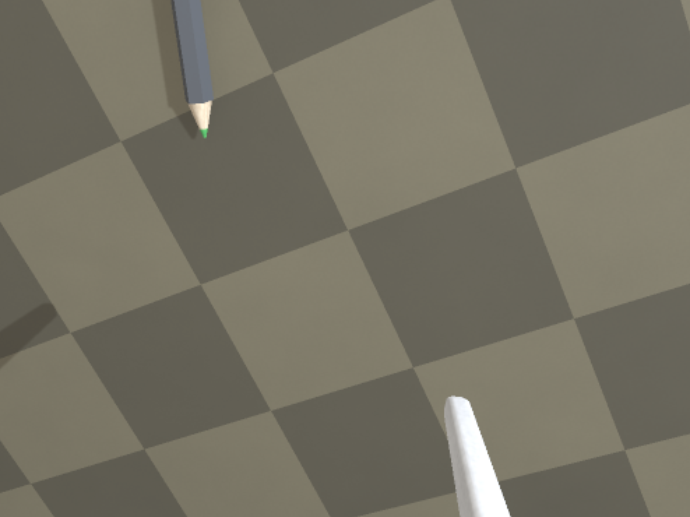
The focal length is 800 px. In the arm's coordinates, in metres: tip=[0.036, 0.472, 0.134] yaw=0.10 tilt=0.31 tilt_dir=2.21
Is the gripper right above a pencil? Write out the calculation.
Pencil: at (186, 10)
Spot straight below the gripper: (312, 162)
Error right in the image: about -0.033 m
Error up in the image: about 0.042 m
Image right, in the arm's axes = (cos(yaw), sin(yaw)) = (cos(0.10), sin(0.10)) = (0.995, 0.100)
Image up, in the arm's axes = (-sin(yaw), cos(yaw)) = (-0.100, 0.995)
Move = error right * image right + error up * image up = -0.033 * (0.995, 0.100) + 0.042 * (-0.100, 0.995) = (-0.037, 0.038) m
Target = tip + move = (0.036, 0.472) + (-0.037, 0.038) = (-0.001, 0.510) m
Length of the move = sqrt((-0.037)^2 + 0.038^2) = 0.053 m
Lined up (within 0.02 m)? 0.053 >= 0.02, so no
